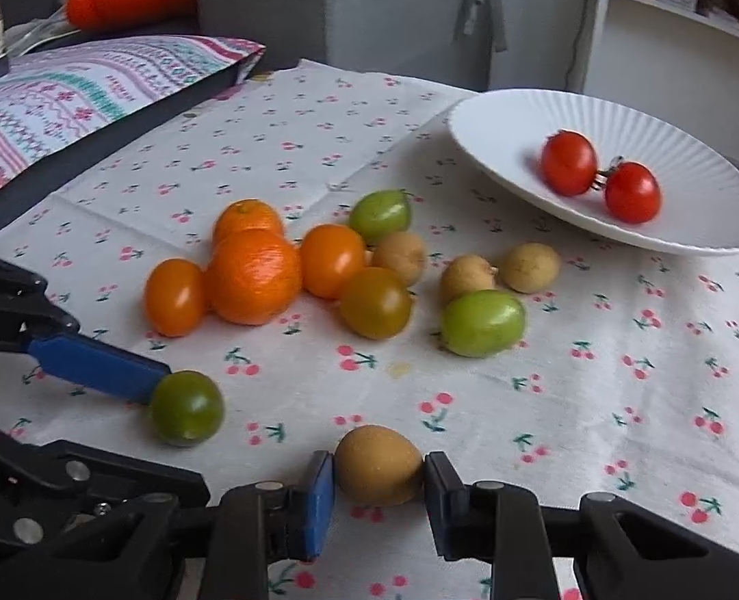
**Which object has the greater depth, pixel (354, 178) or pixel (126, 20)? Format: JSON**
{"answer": "pixel (126, 20)"}

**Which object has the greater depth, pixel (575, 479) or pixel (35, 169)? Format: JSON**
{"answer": "pixel (35, 169)"}

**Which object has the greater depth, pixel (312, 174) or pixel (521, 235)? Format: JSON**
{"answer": "pixel (312, 174)"}

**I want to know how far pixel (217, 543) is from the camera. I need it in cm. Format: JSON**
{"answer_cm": 7.3}

